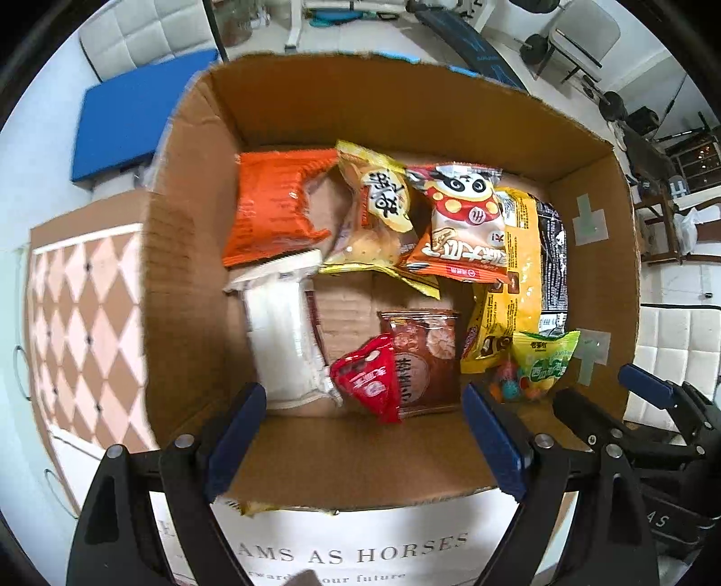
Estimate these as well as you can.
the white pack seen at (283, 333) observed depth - 18.4 centimeters
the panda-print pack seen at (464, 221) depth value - 17.0 centimeters
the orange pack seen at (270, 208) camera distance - 17.1 centimeters
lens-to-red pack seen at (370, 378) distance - 18.8 centimeters
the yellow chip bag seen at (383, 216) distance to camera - 16.8 centimeters
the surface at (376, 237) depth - 17.4 centimeters
